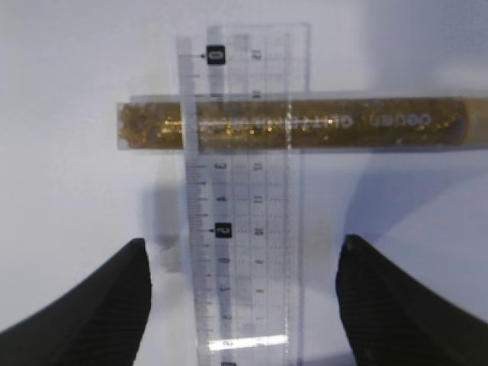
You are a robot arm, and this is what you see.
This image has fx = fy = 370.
Distance from the claw tips to the gold glue tube at (290, 123) is estimated at 1.7 inches.
